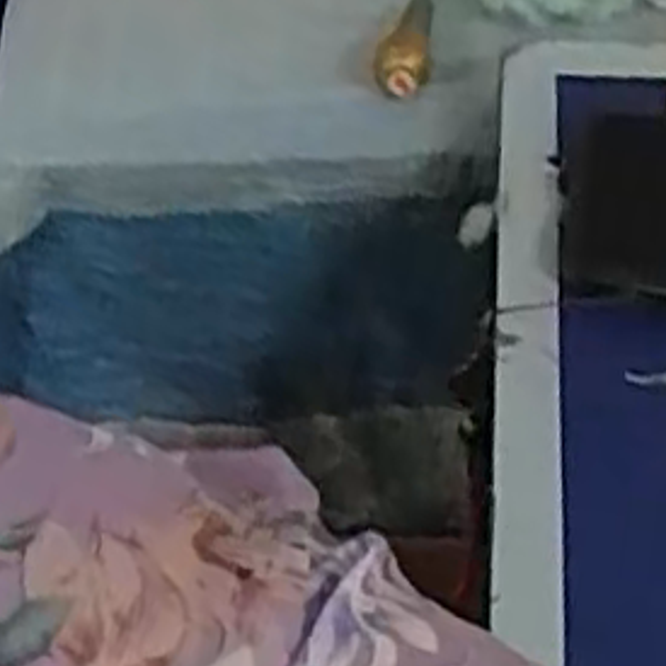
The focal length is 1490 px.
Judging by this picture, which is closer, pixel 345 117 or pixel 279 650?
pixel 279 650

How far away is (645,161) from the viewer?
1.717ft

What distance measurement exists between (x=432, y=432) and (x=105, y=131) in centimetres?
19.6

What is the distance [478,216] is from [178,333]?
19.0cm

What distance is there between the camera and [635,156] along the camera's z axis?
20.60 inches

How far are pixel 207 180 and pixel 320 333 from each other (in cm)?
9.9

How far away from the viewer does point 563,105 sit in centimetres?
52.4

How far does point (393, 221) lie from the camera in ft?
1.837

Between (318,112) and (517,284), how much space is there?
0.422ft

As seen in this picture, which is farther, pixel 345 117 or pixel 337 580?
pixel 345 117

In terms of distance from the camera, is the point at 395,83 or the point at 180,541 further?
the point at 395,83

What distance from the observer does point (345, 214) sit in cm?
56.3

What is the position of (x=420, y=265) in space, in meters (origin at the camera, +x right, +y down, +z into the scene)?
(0.034, -0.026, 0.575)

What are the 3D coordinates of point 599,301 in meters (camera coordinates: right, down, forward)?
(0.081, -0.010, 0.455)

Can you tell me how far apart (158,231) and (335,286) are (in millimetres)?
75

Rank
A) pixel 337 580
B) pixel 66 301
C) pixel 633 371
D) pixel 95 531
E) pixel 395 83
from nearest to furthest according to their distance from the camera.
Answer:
pixel 95 531 → pixel 337 580 → pixel 633 371 → pixel 395 83 → pixel 66 301

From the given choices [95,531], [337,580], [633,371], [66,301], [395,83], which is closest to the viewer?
[95,531]

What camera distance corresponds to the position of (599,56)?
52.6cm

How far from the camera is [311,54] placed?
568mm

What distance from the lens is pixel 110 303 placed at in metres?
0.615

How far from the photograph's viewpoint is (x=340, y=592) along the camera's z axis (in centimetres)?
31.6

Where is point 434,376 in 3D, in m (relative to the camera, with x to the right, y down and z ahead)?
(0.043, 0.018, 0.622)

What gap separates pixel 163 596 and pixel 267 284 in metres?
0.308
